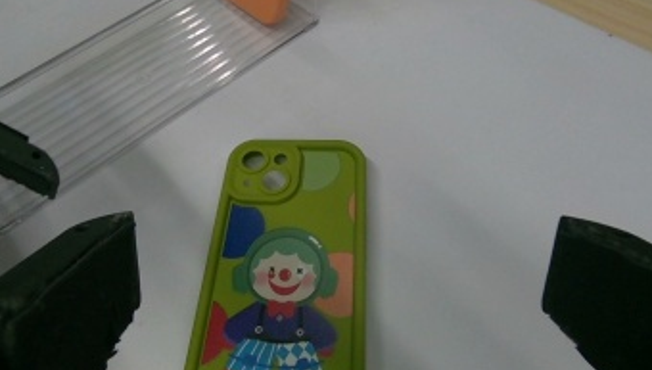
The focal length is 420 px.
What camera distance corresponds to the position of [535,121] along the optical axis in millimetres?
245

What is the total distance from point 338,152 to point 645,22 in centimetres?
25.6

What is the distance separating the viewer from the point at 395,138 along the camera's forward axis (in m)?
0.243

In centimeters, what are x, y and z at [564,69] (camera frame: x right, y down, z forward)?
(14.5, -7.0, 26.5)

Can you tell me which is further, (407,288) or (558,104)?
(558,104)

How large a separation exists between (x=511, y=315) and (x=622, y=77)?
0.169 meters

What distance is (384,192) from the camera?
0.735 ft

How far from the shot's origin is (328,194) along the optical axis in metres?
0.212

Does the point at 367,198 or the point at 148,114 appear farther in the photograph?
the point at 148,114

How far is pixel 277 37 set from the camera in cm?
29.2

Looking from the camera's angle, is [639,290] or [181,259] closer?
[639,290]

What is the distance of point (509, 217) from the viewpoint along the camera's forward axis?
0.702 ft

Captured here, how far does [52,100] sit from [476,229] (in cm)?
27.7

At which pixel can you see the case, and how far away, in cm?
(292, 288), 18.7 cm

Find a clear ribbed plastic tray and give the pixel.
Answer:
(123,69)

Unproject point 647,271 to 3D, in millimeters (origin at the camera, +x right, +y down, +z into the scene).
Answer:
(52, 14, 70)

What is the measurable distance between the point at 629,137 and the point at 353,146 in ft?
0.495

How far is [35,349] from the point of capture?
2.14 inches

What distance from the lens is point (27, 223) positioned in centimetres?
22.1
